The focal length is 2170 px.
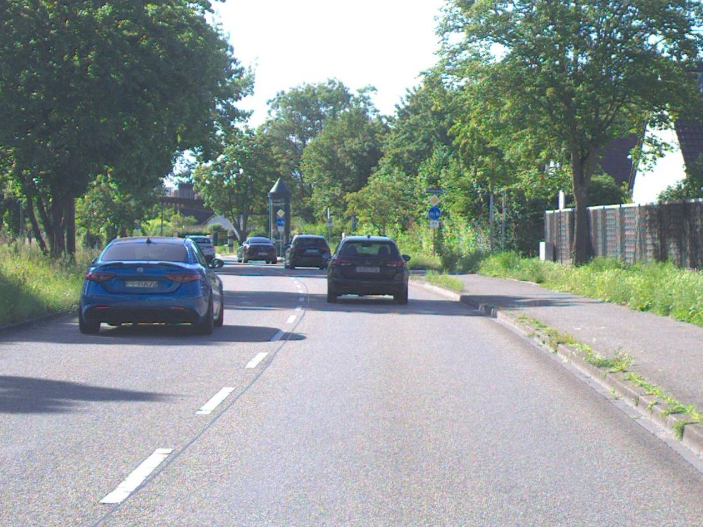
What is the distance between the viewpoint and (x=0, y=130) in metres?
53.1

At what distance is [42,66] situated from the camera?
50.4 m

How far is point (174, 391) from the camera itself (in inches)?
814

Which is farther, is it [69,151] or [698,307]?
[69,151]

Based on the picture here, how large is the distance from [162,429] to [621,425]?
156 inches

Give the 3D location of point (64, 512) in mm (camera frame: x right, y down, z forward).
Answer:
(-1585, 1366, 12017)

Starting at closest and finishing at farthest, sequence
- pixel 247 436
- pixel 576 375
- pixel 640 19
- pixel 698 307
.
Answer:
1. pixel 247 436
2. pixel 576 375
3. pixel 698 307
4. pixel 640 19

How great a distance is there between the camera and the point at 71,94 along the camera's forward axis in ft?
167

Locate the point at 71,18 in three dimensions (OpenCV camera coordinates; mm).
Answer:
(-6441, -5624, 50177)

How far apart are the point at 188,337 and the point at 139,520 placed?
761 inches

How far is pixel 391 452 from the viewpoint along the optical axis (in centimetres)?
1556

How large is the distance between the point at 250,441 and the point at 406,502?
3.50 meters

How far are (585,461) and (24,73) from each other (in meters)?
35.7

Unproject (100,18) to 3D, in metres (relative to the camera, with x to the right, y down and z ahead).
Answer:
(-5.90, -5.71, 51.08)

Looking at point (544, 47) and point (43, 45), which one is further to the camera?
point (544, 47)

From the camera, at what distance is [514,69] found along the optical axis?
2248 inches

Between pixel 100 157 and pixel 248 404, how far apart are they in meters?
32.8

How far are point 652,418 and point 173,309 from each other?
1203 cm

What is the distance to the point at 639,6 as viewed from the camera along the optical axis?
192ft

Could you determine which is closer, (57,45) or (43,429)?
(43,429)

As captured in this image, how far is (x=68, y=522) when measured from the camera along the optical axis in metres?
11.6

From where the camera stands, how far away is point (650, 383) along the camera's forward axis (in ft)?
69.5

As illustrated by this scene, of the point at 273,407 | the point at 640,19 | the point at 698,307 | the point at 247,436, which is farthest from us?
the point at 640,19
